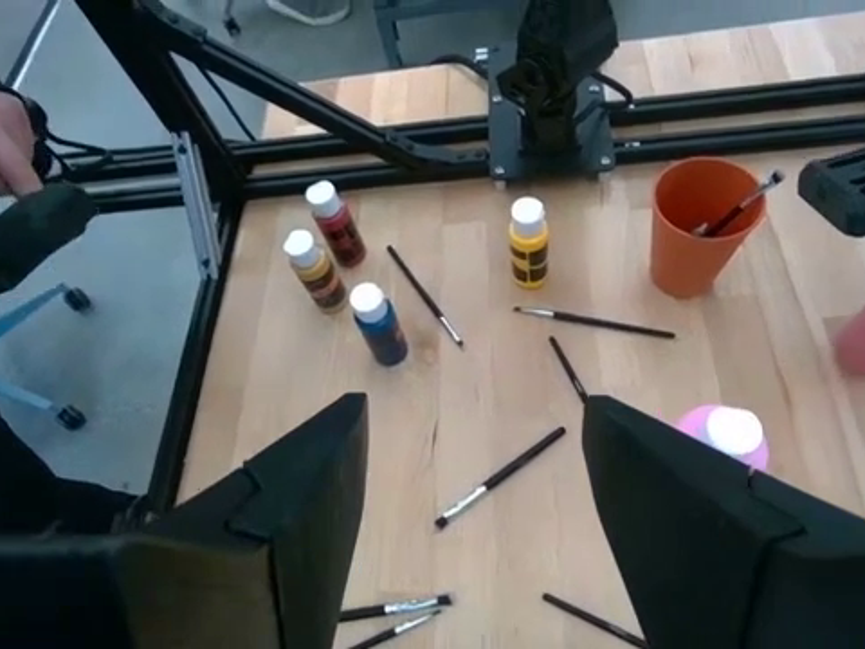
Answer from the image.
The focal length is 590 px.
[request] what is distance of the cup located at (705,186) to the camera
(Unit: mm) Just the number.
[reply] 477
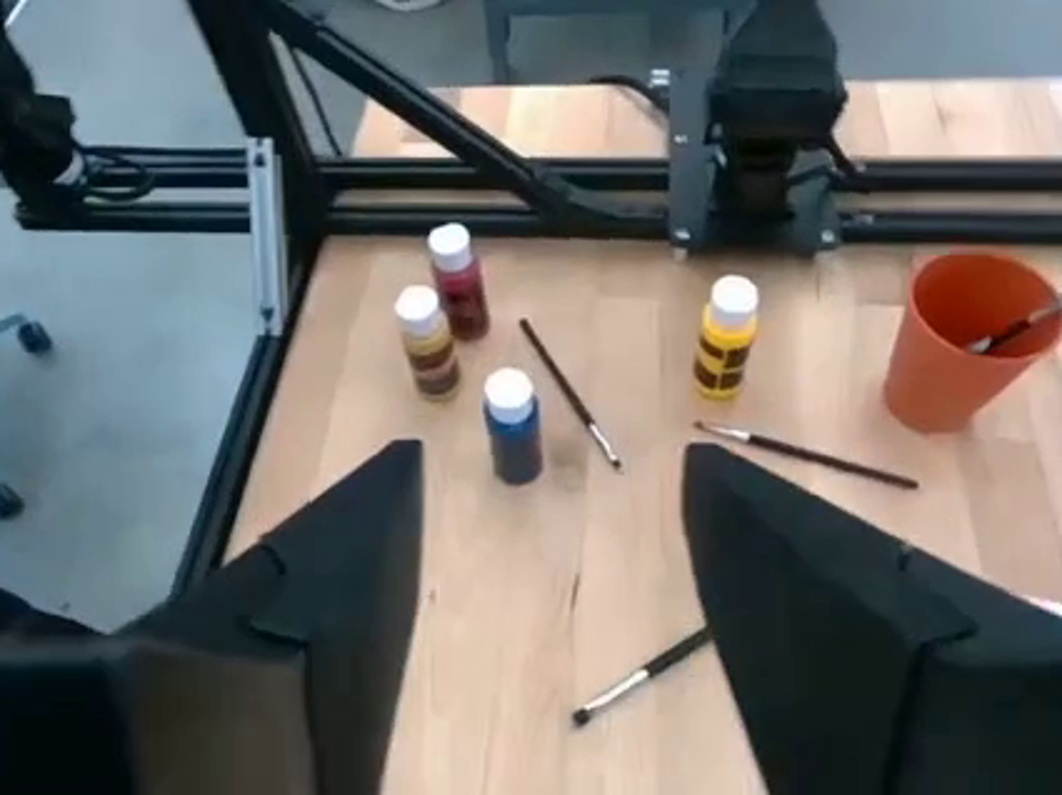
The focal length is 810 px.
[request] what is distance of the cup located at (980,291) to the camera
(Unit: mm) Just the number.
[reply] 488
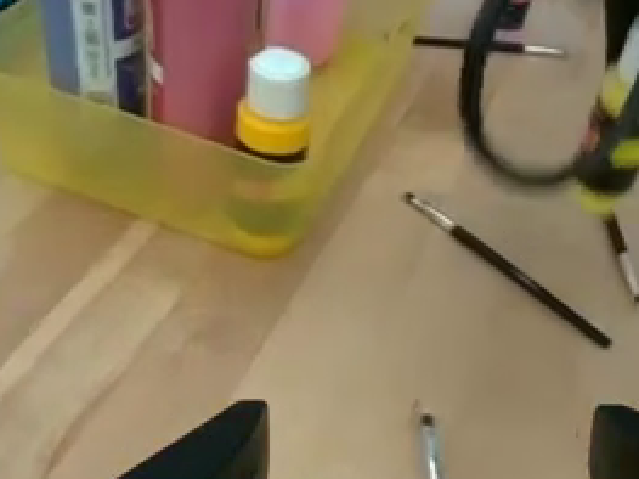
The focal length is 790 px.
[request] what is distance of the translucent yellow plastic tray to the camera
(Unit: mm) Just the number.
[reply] 371
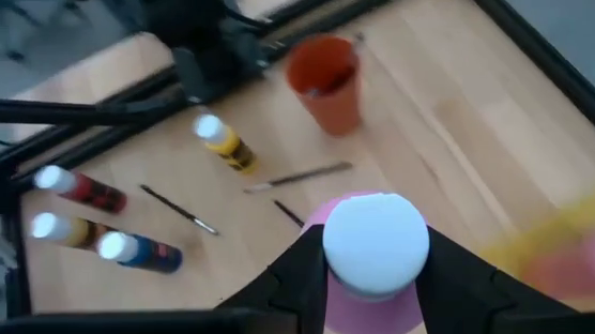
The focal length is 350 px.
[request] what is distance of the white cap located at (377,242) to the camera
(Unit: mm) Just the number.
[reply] 87
